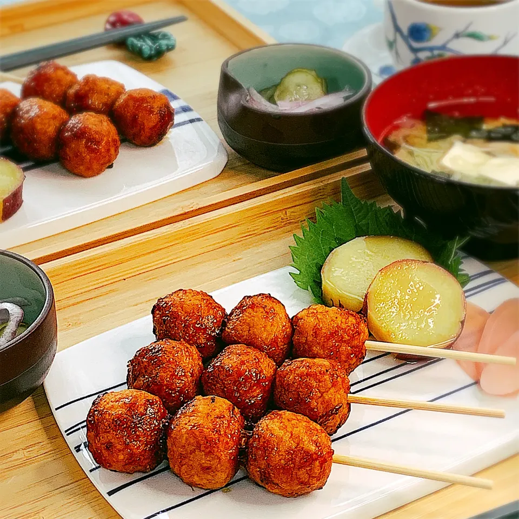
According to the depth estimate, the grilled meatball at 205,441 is 43.8 cm from the camera.
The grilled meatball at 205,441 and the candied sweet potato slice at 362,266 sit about 14.3 cm from each other.
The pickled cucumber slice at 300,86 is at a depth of 64.3 cm.
